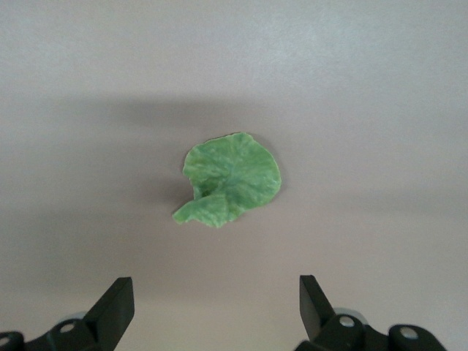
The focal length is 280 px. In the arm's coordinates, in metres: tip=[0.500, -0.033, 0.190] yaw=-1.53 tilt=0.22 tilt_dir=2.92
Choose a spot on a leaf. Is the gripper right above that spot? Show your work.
Leaf: pixel (232, 173)
Where the gripper would land: (234, 175)
Gap right in the picture ≈ -0.001 m
Gap up in the picture ≈ 0.002 m
Picture right, in the arm's axes = (cos(yaw), sin(yaw)) = (cos(-1.53), sin(-1.53)) = (0.041, -0.999)
Picture up, in the arm's axes = (-sin(yaw), cos(yaw)) = (0.999, 0.041)
Move = gap right × picture right + gap up × picture up = -0.001 × (0.041, -0.999) + 0.002 × (0.999, 0.041) = (0.002, 0.001) m
New position = tip + move = (0.500, -0.033) + (0.002, 0.001) = (0.502, -0.032) m
Length of the move = √(0.002² + 0.001²) = 0.002 m
Lined up (within 0.02 m)? 0.002 < 0.02, so yes
